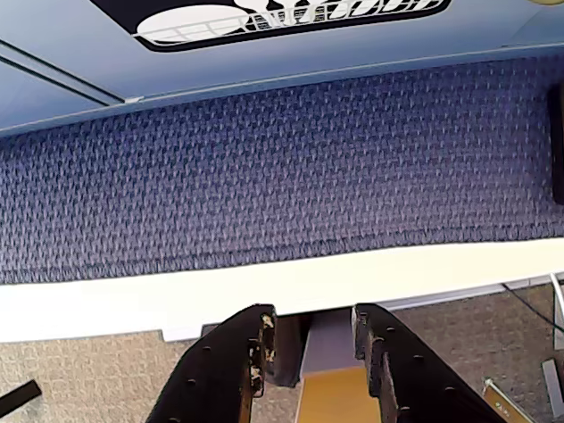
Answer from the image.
Give the 3D distance separating point (209,154) and point (258,179). Round it.
Around 4 cm.

Work out how far point (262,171) is from the camera's viewpoint. Round it.
37 cm or so.

How far into the scene is point (203,136), counting from the camera? Round it.
I'd estimate 37 cm.

Please report the distance between the lens and point (257,206). Round it.
Maybe 38 cm.

How far away does point (136,152) sit from the point where this was shot? Round it.
Point (136,152) sits about 38 cm away.

Estimate how far point (203,136) lies from point (136,152) in the physical scene. Round it.
Roughly 4 cm.

Estimate how far from the lens point (209,154) is. Round it.
Approximately 37 cm.

